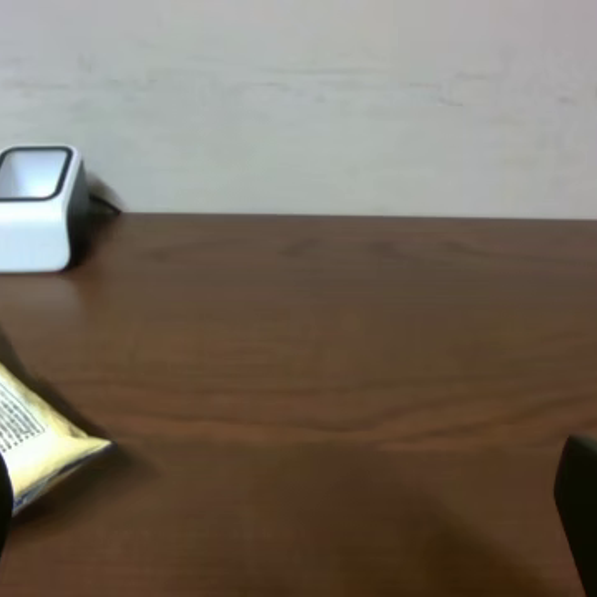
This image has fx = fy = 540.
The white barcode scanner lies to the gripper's left.
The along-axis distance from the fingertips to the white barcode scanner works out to 0.381 m.
